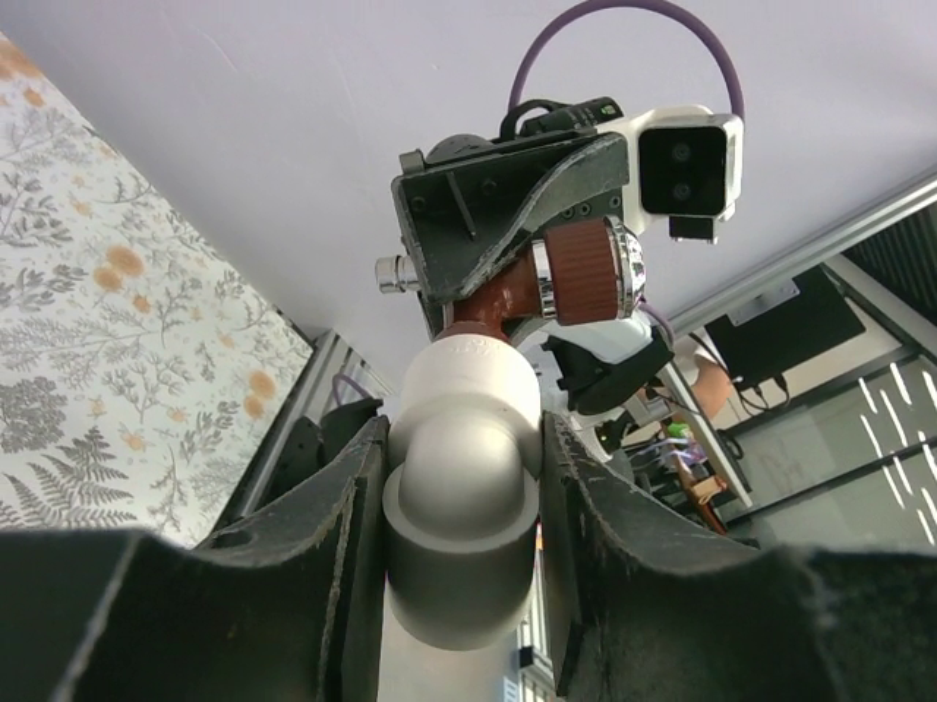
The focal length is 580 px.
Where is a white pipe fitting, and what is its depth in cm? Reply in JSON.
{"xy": [460, 493], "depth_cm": 11.4}
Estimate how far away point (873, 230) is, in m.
0.774
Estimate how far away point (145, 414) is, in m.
0.545
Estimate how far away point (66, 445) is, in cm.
46.8
